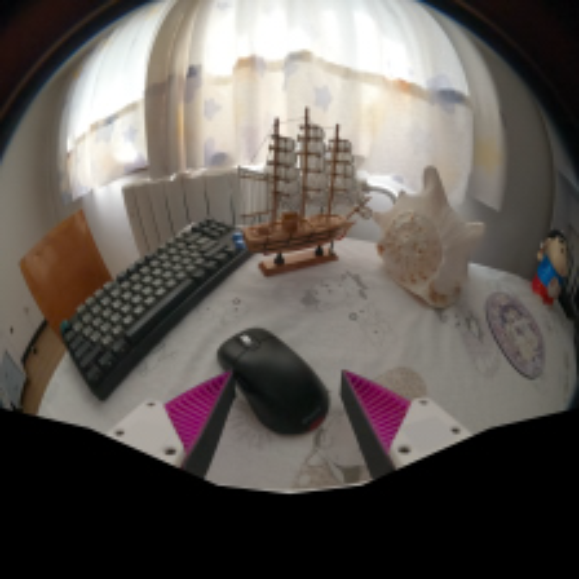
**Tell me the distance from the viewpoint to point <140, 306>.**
Depth: 23.2 cm.

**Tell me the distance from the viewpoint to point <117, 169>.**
Depth: 63.4 cm.

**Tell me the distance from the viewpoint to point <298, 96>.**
Depth: 39.4 cm.

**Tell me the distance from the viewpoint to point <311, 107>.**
Depth: 41.6 cm.

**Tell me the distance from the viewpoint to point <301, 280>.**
Depth: 33.6 cm.

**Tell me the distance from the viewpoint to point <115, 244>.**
Depth: 98.3 cm.

